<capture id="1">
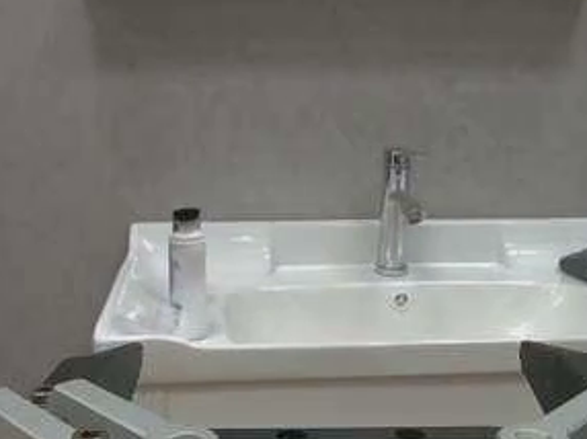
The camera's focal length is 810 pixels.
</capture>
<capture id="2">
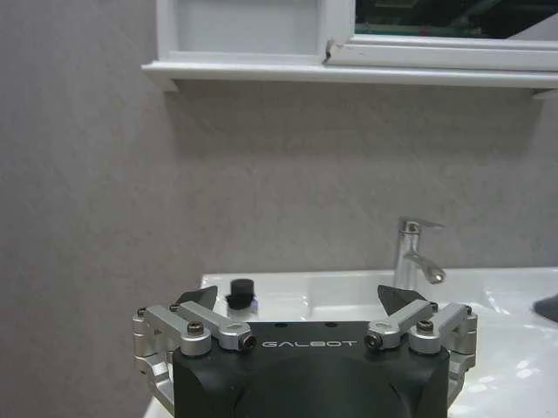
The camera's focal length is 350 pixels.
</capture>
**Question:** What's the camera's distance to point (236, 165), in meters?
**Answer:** 0.68 m

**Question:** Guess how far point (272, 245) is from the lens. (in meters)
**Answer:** 0.71 m

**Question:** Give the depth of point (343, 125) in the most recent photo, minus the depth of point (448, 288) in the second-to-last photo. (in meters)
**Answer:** -0.50 m

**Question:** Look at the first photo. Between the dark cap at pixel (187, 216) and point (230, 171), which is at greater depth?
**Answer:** point (230, 171)

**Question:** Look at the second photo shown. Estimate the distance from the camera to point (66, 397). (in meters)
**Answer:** 0.72 m

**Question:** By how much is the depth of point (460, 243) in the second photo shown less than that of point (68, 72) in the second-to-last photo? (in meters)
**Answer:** 0.46 m

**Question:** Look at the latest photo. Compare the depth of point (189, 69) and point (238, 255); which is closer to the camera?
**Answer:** point (189, 69)

